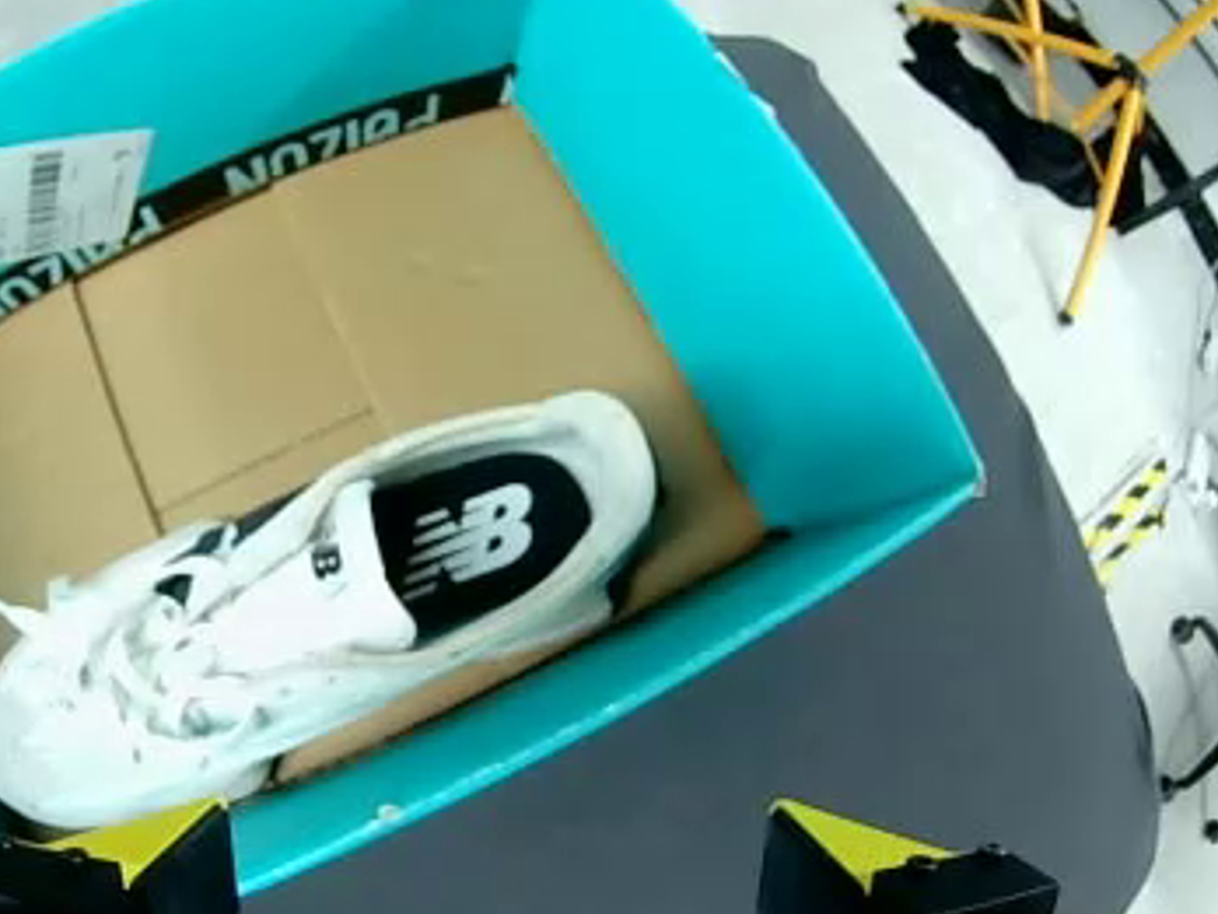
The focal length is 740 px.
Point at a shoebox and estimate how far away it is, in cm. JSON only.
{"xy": [477, 183], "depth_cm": 34.9}
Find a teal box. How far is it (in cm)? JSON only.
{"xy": [789, 337], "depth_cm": 25.5}
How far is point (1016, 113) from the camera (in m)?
1.345
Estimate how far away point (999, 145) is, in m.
1.378
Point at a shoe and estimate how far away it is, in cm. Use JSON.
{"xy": [211, 653], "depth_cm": 22.4}
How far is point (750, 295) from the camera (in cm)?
26.3
